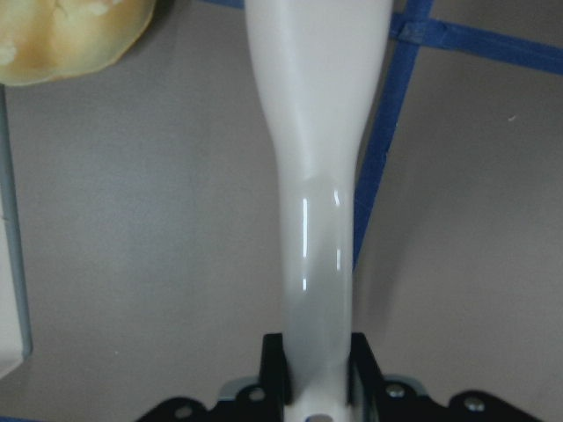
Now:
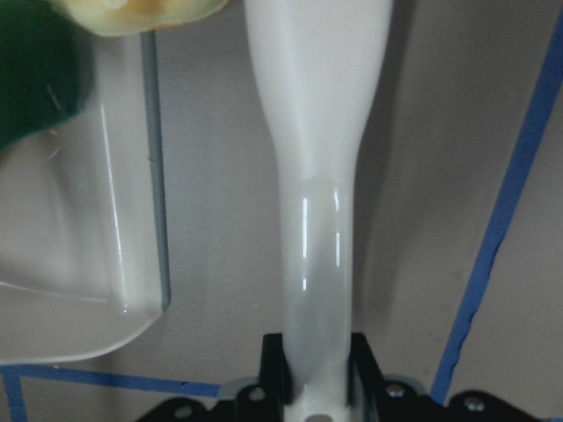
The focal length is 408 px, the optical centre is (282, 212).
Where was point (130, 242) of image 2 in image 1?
out of view
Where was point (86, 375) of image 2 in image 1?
out of view
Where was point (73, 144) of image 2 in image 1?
out of view
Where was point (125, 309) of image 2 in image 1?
out of view
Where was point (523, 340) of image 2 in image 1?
hidden
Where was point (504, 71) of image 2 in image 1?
hidden
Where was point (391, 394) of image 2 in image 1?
on the gripper
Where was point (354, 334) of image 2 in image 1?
on the gripper
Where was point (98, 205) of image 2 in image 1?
out of view
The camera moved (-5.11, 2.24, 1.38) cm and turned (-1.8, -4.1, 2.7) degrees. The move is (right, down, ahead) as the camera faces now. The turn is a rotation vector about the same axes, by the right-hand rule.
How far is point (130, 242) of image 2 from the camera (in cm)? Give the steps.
Match in image 1: out of view, so can't triangulate
Depth by eye ≈ 19.1 cm
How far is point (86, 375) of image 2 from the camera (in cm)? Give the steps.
Match in image 1: out of view, so can't triangulate
Depth by eye ≈ 22.9 cm
